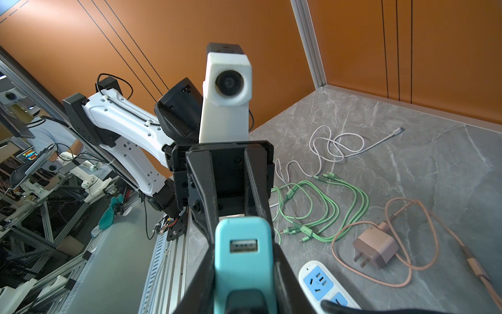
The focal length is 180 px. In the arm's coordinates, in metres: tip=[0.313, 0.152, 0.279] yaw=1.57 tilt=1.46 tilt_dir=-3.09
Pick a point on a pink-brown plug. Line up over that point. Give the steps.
Pink-brown plug: at (376, 250)
Going straight down, the gripper lands at: (246, 253)
Error right in the image ≈ 0.102 m
Error up in the image ≈ 0.095 m
Image right, in the arm's axes = (cos(yaw), sin(yaw)) = (cos(1.57), sin(1.57)) = (0.001, 1.000)
Image up, in the arm's axes = (-sin(yaw), cos(yaw)) = (-1.000, 0.001)
Move = error right · image right + error up · image up = 0.102 · (0.001, 1.000) + 0.095 · (-1.000, 0.001) = (-0.095, 0.102) m
New position = tip + move = (0.313, 0.152) + (-0.095, 0.102) = (0.218, 0.254) m
Length of the move = √((-0.095)² + 0.102²) = 0.139 m
Lined up already (within 0.02 m)? 0.139 ≥ 0.02, so no
